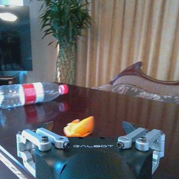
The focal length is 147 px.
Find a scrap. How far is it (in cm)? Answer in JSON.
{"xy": [79, 127], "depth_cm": 25.4}
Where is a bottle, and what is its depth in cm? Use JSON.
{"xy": [30, 94], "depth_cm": 40.2}
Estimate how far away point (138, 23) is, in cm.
205.1
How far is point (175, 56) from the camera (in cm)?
184.7
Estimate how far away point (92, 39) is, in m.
2.542
